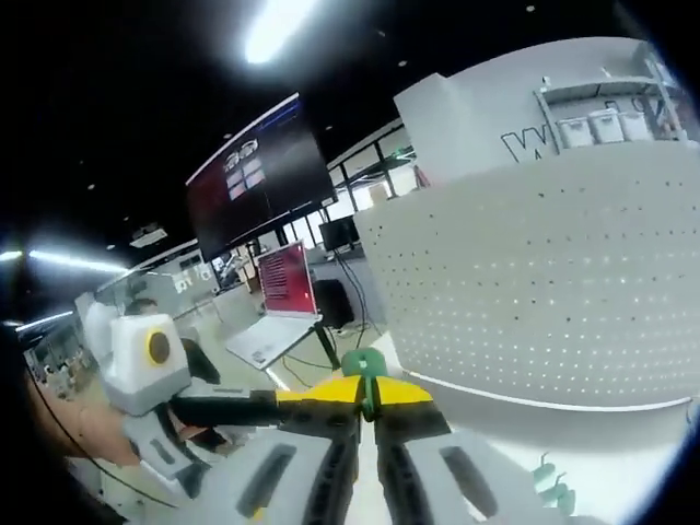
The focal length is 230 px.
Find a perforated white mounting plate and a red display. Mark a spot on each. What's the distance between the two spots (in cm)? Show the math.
Perforated white mounting plate: pixel (538, 281), depth ≈ 22.5 cm
Red display: pixel (286, 281), depth ≈ 76.9 cm
Gap across the image ≈ 48.4 cm
Depth gap = 76.9 − 22.5 = 54.4 cm
Total distance = √(gap across the image² + depth gap²) = √(48.4² + 54.4²) = 72.8 cm
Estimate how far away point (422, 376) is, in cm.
46.2
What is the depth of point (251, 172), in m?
0.595
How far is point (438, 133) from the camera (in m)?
2.344
